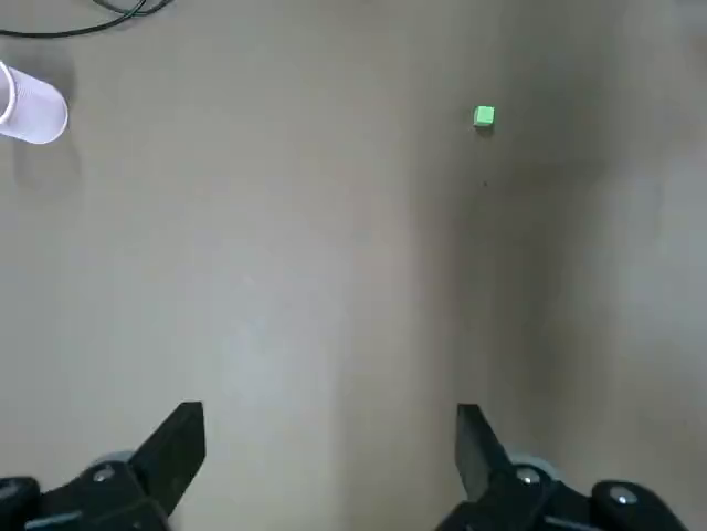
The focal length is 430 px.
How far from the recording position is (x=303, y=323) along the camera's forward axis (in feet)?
1.992

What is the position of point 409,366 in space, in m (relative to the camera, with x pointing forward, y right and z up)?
(0.612, 0.077, -0.136)

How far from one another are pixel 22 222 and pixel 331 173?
1.449 feet

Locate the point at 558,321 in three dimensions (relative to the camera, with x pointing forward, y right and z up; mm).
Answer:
(603, 287, -70)

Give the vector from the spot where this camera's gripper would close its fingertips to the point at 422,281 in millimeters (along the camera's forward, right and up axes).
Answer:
(442, 102, 37)

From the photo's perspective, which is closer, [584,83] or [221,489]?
[584,83]

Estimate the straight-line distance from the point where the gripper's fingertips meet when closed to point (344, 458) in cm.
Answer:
52.3

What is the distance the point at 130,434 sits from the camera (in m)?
0.629

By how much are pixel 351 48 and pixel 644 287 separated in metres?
0.520

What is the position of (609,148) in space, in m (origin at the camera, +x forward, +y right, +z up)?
(0.574, 0.343, 0.166)

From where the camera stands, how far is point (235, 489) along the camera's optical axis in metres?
0.638

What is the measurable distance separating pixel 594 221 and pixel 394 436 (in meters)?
0.413

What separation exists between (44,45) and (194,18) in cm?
20.9

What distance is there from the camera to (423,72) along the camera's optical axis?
56.7cm

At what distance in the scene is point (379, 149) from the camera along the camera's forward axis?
0.579 metres

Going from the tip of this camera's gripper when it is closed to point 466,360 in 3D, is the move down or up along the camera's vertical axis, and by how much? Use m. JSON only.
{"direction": "down", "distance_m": 0.075}

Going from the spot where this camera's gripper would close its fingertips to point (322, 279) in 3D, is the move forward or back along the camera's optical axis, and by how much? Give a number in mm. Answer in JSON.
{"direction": "forward", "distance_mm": 444}

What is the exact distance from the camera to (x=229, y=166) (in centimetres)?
58.5

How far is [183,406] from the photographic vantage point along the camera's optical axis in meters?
0.135

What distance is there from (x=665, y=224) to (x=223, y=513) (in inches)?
30.01

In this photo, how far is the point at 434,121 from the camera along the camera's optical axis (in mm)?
574

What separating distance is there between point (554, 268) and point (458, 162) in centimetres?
19.8

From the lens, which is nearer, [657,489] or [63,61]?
[63,61]

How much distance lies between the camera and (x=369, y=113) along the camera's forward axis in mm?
574

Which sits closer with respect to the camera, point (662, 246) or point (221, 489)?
point (662, 246)
